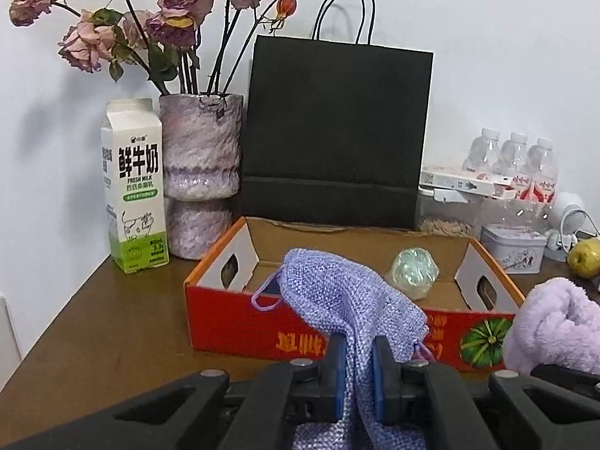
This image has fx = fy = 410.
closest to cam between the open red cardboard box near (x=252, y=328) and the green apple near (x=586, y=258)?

The open red cardboard box

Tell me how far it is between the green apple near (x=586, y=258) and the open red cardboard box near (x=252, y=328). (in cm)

Approximately 56.4 centimeters

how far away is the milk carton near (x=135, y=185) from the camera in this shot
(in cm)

Approximately 48.3 centimeters

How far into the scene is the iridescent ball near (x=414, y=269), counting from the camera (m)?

Approximately 0.505 meters

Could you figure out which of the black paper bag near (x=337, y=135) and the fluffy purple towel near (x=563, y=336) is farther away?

The black paper bag

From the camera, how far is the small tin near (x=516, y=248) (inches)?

Approximately 25.3 inches

